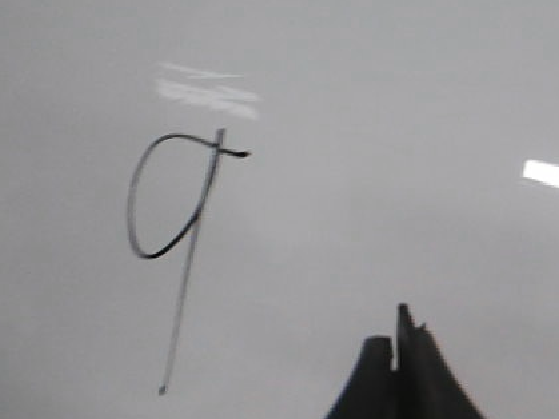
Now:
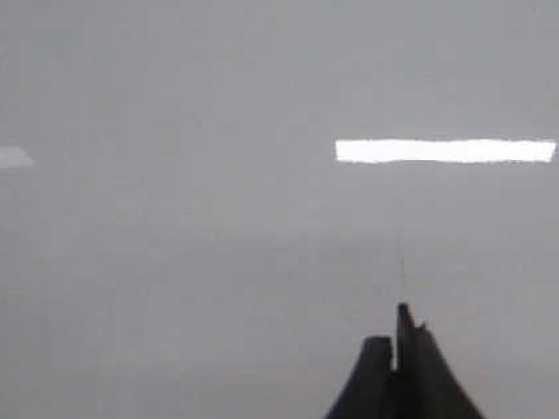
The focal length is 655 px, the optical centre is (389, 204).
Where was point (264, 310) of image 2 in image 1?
out of view
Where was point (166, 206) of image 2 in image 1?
hidden
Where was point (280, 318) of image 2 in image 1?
out of view
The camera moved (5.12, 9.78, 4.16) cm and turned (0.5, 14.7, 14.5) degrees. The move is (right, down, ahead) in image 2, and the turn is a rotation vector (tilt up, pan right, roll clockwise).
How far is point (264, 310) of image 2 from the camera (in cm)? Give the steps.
Match in image 1: out of view, so can't triangulate
Estimated depth ≈ 31.6 cm
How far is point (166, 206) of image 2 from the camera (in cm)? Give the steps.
Match in image 1: hidden, so can't triangulate
Estimated depth ≈ 31.7 cm
